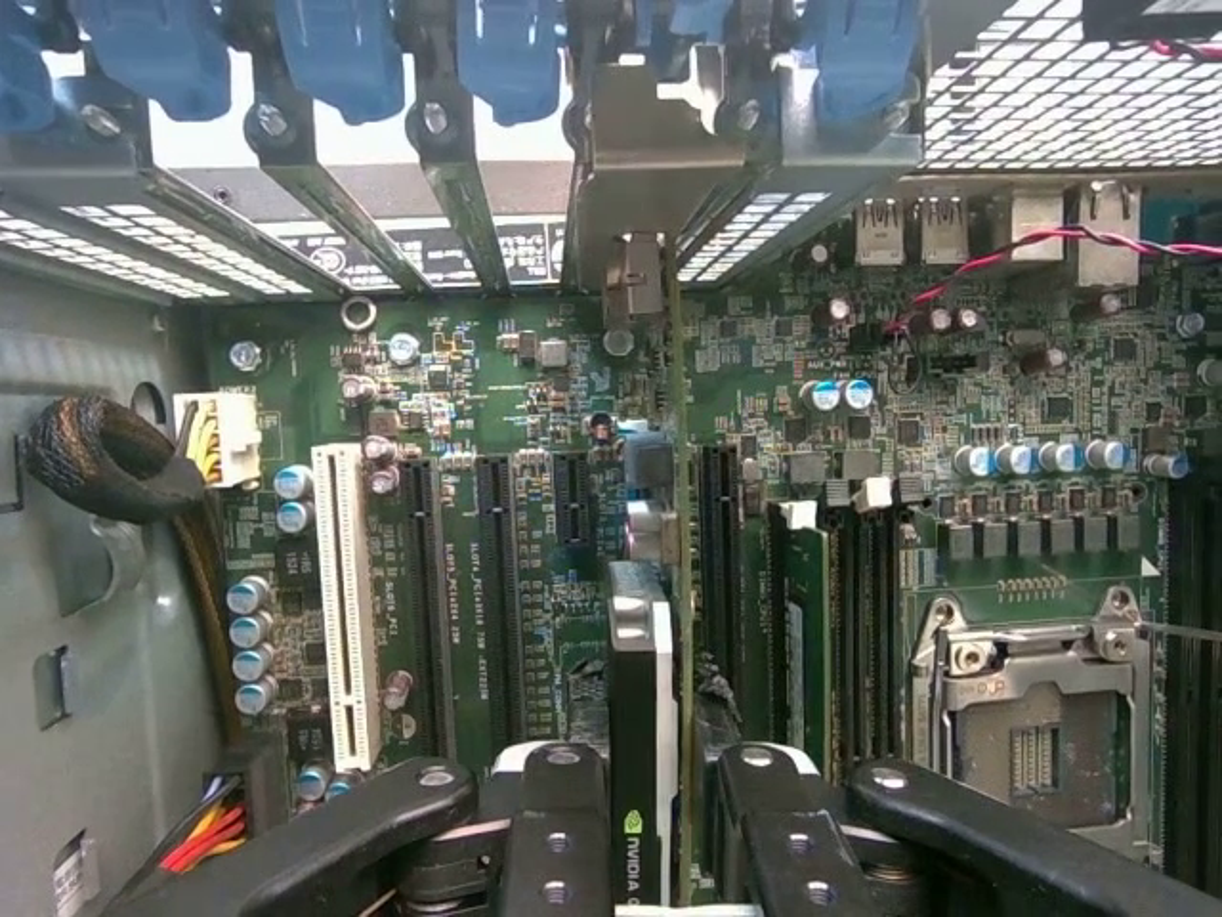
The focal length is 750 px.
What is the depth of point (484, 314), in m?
0.205
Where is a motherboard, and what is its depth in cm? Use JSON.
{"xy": [478, 499], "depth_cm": 20.7}
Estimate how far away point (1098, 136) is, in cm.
15.5
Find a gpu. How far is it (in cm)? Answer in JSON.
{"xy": [640, 726], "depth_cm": 13.3}
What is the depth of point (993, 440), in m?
0.218
